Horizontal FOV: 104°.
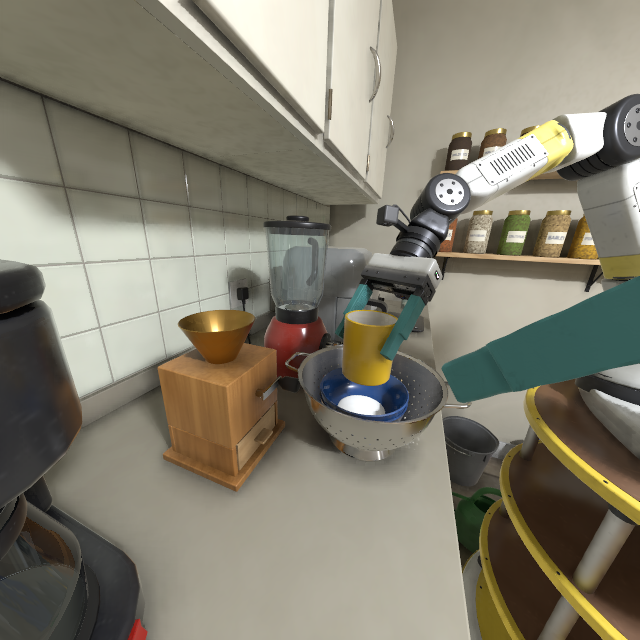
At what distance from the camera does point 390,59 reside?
96.9 cm

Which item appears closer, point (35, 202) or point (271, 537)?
point (271, 537)

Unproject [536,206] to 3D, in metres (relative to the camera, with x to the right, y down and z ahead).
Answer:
(1.000, -0.524, 1.152)

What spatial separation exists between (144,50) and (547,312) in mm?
1667

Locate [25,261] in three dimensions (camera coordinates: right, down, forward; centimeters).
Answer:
(-42.3, -8.4, 35.8)

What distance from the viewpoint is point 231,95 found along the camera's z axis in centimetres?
33.5

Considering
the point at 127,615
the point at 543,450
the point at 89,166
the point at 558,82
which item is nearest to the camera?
the point at 127,615

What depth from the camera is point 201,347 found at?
335 mm

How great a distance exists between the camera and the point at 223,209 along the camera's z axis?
69.8 cm

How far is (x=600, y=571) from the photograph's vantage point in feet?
1.363

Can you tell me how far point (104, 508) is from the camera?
1.043 ft

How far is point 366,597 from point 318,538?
6.9cm

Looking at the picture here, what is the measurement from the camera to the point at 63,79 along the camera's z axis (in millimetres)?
314

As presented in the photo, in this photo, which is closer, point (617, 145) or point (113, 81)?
point (113, 81)

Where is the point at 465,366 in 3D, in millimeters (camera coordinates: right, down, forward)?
(82, 26, 141)

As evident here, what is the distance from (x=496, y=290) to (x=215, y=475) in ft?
4.837

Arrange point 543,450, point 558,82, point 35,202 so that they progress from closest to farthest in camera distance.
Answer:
point 35,202 < point 543,450 < point 558,82

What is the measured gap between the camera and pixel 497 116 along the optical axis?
43.89 inches

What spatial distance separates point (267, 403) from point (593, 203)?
2.384ft

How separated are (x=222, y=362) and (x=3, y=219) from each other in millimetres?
346

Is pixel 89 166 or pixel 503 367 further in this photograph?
pixel 89 166

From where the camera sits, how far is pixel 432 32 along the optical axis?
1.114m

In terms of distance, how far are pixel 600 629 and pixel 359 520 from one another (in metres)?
0.476
